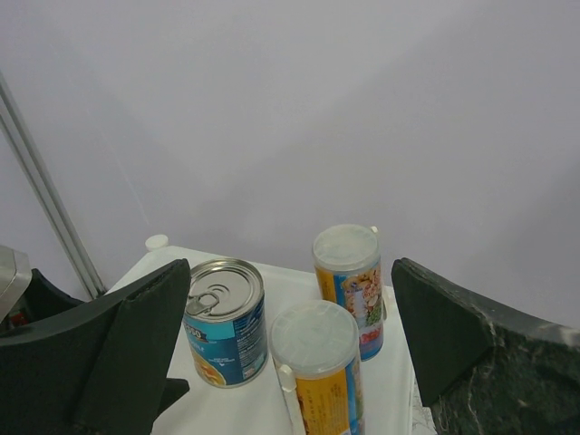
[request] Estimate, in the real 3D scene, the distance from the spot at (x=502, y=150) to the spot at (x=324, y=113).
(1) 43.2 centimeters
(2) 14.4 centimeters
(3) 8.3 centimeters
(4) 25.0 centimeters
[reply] 4
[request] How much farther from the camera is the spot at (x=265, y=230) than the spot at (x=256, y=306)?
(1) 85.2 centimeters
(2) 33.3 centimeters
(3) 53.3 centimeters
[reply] 2
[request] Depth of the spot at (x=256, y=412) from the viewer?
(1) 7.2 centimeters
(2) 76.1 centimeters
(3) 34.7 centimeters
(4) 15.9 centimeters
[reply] 3
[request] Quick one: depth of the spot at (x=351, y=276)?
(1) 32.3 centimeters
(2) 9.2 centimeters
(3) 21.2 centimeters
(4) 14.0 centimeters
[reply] 1
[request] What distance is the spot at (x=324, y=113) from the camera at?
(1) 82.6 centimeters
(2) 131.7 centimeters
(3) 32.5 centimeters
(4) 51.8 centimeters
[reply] 4
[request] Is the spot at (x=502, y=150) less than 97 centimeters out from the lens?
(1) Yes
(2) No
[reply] 1
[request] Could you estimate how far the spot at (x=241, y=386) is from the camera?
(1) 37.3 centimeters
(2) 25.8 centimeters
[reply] 1
